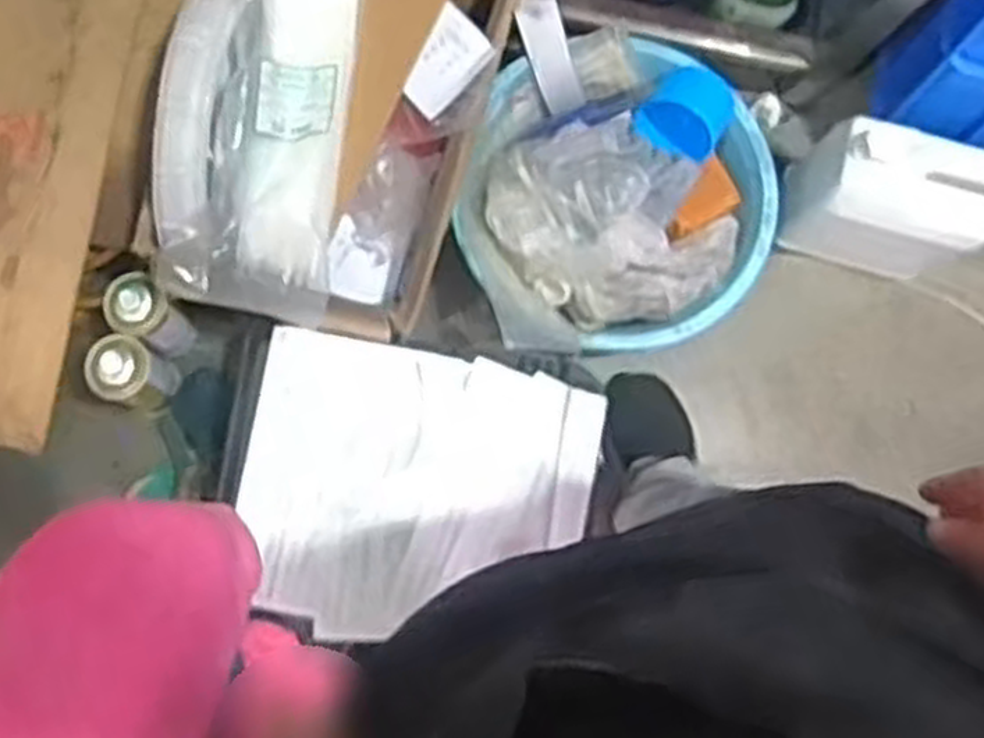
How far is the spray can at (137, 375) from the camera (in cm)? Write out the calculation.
Edge pixels: (81, 373), (181, 373)
Physical size ≈ 11.0 cm
Size in pixels = 181 - 81 = 100 px
Focal length ≈ 1100 px
Distance from the camera = focal length * physical size / size in pixels = 1100 * 11.0 / 100 = 121.0 cm
